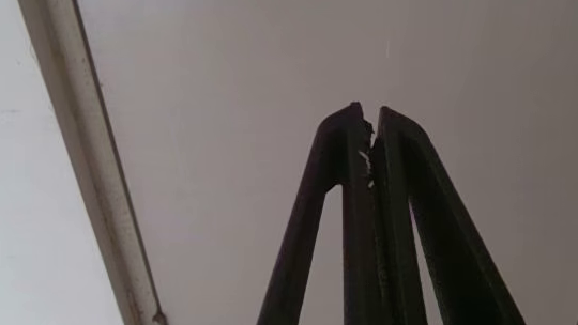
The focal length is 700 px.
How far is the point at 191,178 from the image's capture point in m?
0.677

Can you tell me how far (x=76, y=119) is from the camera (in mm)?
633

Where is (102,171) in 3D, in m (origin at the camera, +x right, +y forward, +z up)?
(-0.179, 0.675, -0.008)

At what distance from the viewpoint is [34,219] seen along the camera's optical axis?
68.2 centimetres

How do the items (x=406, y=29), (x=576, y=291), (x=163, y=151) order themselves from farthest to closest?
(x=576, y=291), (x=163, y=151), (x=406, y=29)

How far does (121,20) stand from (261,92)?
0.131m

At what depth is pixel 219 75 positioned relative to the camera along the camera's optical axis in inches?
23.55

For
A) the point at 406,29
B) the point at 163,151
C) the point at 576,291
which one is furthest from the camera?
the point at 576,291

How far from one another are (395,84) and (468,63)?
6.3 centimetres

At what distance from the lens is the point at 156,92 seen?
2.013 ft

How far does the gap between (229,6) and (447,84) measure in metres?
0.195

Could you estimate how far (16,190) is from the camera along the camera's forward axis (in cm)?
65.8

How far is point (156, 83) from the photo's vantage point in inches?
23.96

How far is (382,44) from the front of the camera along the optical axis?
0.571m

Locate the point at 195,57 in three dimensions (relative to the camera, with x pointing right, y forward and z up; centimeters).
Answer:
(-7.8, 58.9, 8.9)

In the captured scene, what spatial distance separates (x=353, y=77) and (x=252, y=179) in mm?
150

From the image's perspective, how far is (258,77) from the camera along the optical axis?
0.598m

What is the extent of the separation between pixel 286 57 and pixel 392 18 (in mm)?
93

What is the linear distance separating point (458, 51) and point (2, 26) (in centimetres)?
36.4

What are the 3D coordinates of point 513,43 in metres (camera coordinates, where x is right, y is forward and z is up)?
(0.184, 0.563, 0.098)

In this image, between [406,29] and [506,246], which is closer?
[406,29]

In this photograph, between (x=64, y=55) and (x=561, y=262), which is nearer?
(x=64, y=55)
